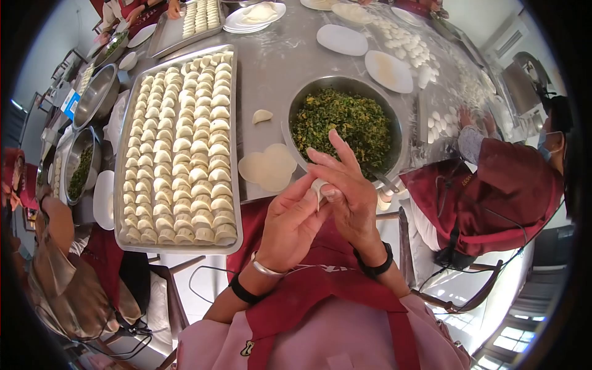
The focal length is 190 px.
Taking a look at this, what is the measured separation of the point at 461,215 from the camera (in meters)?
0.37

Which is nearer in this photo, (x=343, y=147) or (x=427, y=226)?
(x=343, y=147)

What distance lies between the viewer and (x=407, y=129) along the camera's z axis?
48.6cm

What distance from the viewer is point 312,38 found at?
0.54 m

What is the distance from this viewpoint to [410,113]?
49.8 cm

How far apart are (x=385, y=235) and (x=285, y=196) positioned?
1.11 meters

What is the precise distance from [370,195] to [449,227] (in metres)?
0.47

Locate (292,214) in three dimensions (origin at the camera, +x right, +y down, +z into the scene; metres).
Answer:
(0.002, 0.044, 0.222)

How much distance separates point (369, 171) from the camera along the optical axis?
15.65 inches

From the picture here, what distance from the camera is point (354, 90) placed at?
0.44 meters

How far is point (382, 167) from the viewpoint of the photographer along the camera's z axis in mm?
401

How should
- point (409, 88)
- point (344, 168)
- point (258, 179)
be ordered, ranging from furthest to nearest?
1. point (409, 88)
2. point (258, 179)
3. point (344, 168)

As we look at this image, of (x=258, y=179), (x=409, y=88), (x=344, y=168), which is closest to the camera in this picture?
(x=344, y=168)

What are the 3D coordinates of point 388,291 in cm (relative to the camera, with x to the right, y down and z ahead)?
(14.7, 17.1, 22.0)

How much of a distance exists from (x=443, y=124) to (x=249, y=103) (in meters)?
0.67

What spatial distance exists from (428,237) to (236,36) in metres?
0.99

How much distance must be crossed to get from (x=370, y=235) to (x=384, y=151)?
25.7 centimetres

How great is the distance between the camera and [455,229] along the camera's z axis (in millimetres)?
397

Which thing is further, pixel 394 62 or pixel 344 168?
pixel 394 62

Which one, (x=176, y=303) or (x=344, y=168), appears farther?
(x=176, y=303)

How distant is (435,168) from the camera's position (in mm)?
571

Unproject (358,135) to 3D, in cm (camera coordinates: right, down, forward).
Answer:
(15.7, -9.9, 41.8)

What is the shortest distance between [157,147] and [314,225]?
44.4 centimetres
